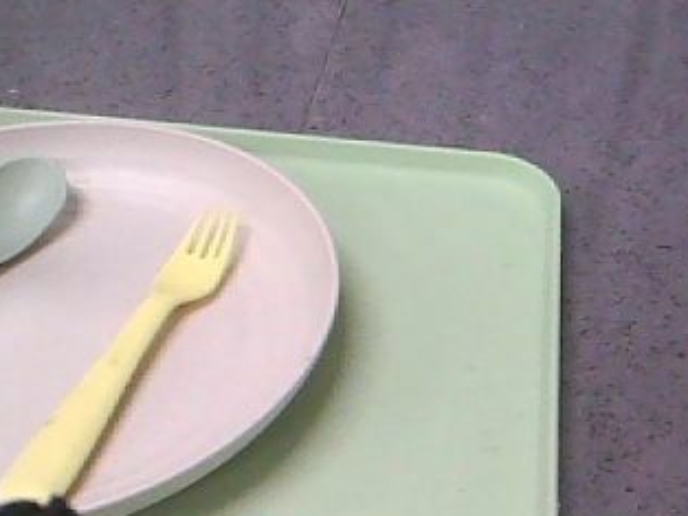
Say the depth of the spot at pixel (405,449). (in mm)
Estimated at 378 millimetres.

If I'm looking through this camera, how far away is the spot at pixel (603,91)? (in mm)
Its depth is about 579 millimetres.

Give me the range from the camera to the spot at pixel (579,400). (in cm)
40 centimetres.

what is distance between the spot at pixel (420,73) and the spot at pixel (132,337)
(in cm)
Looks like 25 centimetres.

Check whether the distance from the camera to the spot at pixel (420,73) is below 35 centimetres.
no

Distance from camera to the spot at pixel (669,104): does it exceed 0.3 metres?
yes

